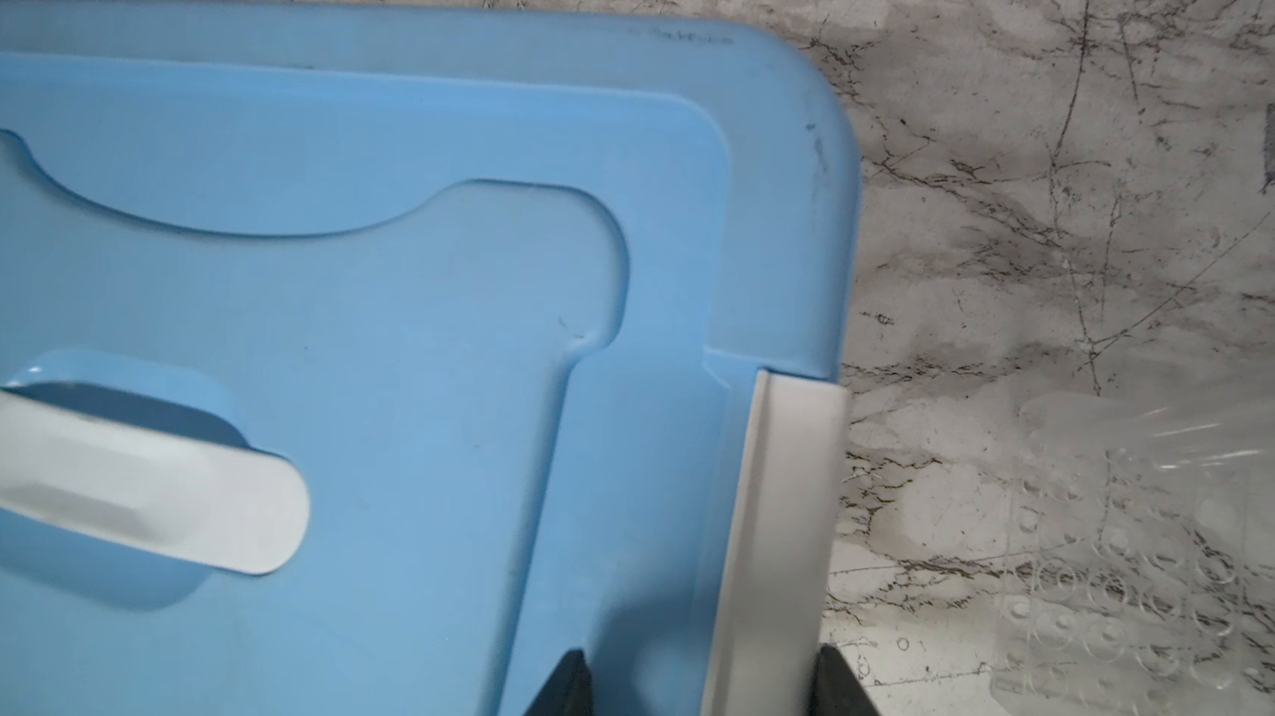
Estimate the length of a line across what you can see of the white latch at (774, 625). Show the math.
Physical size: about 1.8 cm
Edge pixels: (716, 616), (818, 632)
Size in pixels = sqrt((818 - 716)^2 + (632 - 616)^2) = 103 px
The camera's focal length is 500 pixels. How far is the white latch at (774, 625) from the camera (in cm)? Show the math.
Depth = focal length * physical size / size in pixels = 500 * 1.8 / 103 = 8.7 cm
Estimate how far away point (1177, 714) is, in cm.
22.2
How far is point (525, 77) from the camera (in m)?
0.11
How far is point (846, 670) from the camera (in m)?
0.09
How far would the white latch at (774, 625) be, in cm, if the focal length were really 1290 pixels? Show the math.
Depth = focal length * physical size / size in pixels = 1290 * 1.8 / 103 = 22.5 cm
